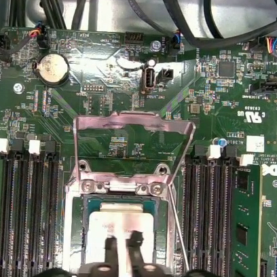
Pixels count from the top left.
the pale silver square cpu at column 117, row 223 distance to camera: 17.7 cm.
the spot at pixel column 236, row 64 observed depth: 20.5 cm.
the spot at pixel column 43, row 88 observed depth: 18.2 cm.
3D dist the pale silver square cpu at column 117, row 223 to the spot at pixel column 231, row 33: 16.8 cm.
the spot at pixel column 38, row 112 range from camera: 18.1 cm.
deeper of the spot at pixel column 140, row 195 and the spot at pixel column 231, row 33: The spot at pixel column 231, row 33.
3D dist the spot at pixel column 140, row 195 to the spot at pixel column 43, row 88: 10.0 cm.
